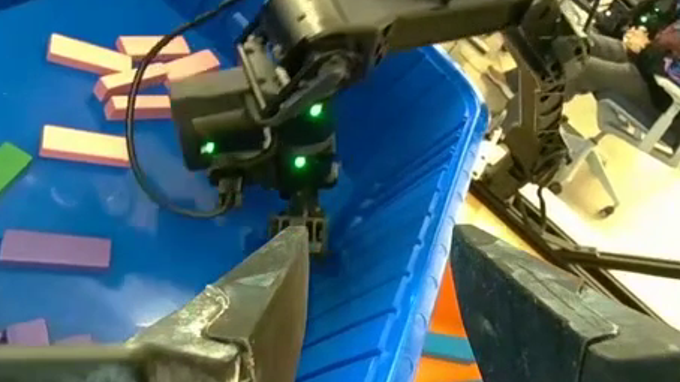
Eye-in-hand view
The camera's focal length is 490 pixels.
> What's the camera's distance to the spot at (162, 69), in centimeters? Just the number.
43.4
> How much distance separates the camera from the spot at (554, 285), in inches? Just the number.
3.0
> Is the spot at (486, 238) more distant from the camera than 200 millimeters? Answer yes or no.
no
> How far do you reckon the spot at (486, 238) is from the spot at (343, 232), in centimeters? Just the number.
35.3
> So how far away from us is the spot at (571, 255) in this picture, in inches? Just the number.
28.2
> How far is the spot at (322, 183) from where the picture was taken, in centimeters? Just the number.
41.5
